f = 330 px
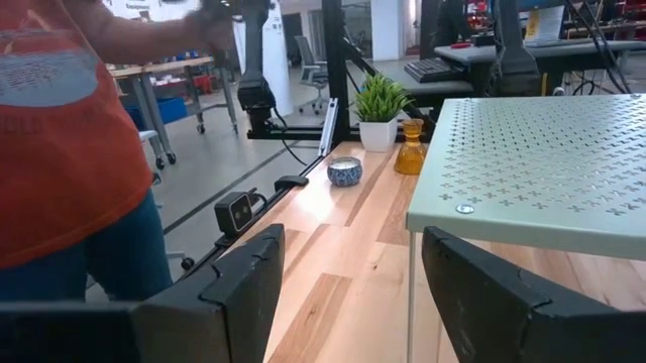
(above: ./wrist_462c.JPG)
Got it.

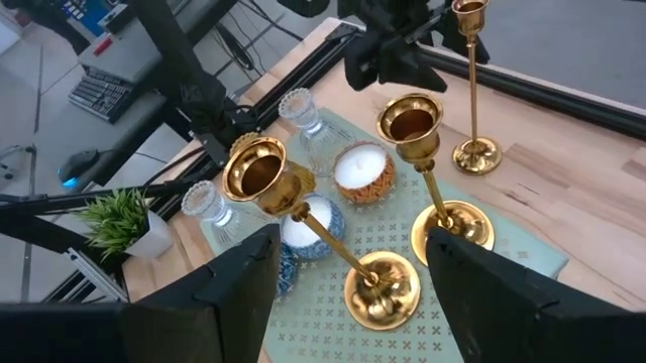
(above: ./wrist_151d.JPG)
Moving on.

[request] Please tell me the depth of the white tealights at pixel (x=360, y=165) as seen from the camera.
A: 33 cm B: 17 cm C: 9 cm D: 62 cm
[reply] A: 33 cm
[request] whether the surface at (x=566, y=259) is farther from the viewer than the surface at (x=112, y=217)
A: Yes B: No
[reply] B: No
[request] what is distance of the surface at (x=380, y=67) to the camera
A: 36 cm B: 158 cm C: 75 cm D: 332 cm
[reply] A: 36 cm
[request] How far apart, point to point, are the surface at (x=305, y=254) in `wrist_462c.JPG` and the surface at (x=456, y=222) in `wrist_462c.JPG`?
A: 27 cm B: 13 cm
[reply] A: 27 cm
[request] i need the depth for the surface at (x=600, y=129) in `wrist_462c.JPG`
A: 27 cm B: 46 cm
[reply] A: 27 cm
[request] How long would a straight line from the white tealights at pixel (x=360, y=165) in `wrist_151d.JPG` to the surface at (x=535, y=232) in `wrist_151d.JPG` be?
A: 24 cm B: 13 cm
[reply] A: 24 cm
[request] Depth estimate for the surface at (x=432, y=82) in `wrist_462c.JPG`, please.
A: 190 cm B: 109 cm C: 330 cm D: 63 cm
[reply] B: 109 cm
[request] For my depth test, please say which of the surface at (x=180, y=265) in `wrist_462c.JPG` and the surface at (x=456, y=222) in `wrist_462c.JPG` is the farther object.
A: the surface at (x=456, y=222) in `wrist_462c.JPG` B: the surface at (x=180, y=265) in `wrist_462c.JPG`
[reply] B: the surface at (x=180, y=265) in `wrist_462c.JPG`
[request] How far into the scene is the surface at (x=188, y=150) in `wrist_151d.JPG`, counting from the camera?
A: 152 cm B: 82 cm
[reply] B: 82 cm
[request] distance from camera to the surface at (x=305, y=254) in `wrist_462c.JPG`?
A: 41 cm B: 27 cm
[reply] A: 41 cm
